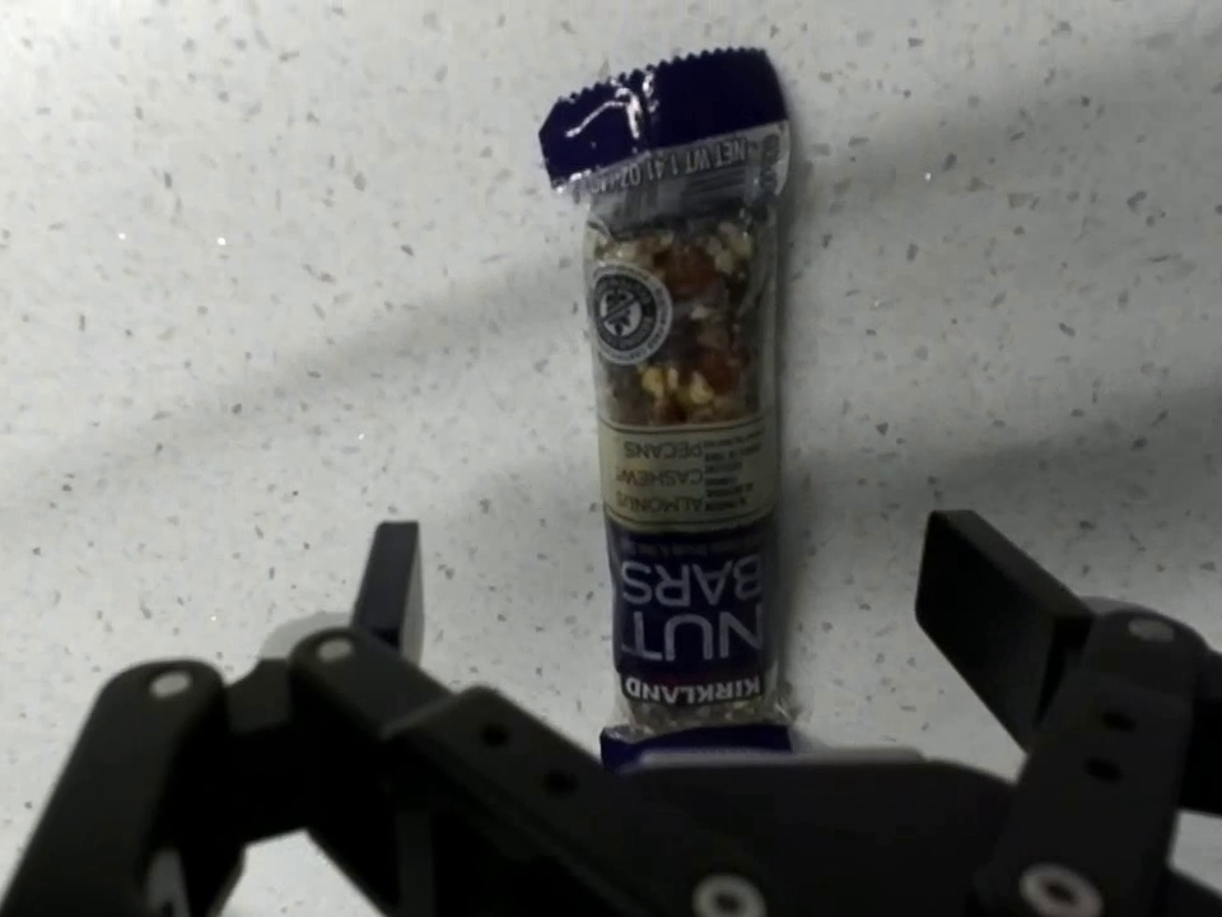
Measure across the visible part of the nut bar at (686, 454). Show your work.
Real size ≈ 14.3 cm
Opposite edges: (660, 63), (706, 736)
Size in the image = sqrt((706 - 660)^2 + (736 - 63)^2) = 675 px
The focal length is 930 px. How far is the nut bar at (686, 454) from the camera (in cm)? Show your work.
Depth = focal length * real size / size in the image = 930 * 14.3 / 675 = 19.7 cm
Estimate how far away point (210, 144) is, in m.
0.191
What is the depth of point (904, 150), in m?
0.176
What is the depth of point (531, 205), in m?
0.188
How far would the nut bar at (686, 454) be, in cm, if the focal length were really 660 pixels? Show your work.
Depth = focal length * real size / size in the image = 660 * 14.3 / 675 = 14.0 cm
